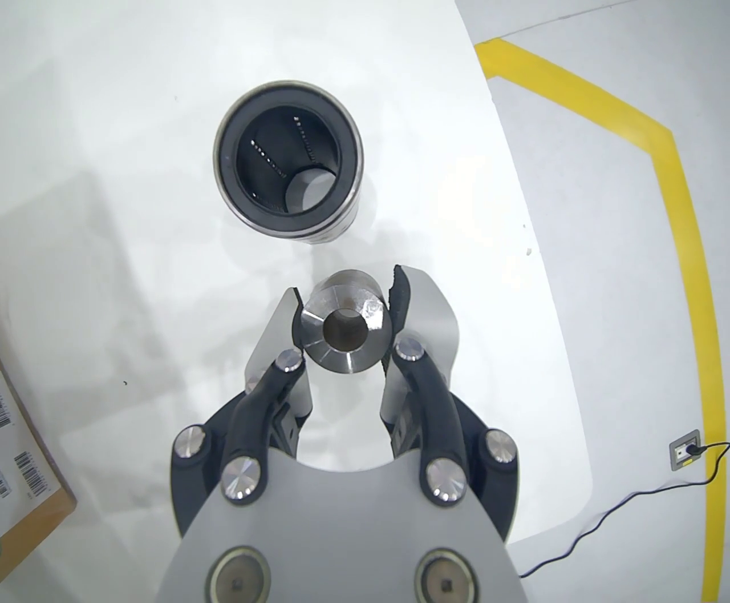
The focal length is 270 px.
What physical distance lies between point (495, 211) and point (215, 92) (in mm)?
176

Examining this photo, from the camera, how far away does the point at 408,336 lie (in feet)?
0.31

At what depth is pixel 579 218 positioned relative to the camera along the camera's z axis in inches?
27.42

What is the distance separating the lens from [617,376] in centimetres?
74.0

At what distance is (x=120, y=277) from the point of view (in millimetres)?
166

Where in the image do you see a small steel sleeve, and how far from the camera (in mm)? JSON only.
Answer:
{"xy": [345, 330], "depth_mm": 109}

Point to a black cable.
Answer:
[608,513]

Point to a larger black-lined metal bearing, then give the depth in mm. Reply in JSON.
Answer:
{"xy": [288, 165], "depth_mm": 137}

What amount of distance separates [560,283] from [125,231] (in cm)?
90.7

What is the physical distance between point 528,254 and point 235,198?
0.522 ft

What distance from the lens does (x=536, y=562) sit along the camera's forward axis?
2.687 feet

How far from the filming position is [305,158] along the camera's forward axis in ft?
0.45

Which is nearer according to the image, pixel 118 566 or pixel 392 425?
pixel 392 425

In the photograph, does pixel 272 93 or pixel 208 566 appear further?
pixel 272 93

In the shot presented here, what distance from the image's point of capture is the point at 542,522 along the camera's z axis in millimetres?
186

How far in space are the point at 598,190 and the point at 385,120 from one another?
860mm

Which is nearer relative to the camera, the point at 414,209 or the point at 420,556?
the point at 420,556

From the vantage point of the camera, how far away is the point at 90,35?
0.477ft

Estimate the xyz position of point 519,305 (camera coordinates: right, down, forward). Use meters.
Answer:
(0.101, 0.009, 0.162)

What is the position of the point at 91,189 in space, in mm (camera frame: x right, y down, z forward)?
(-164, -63, 159)
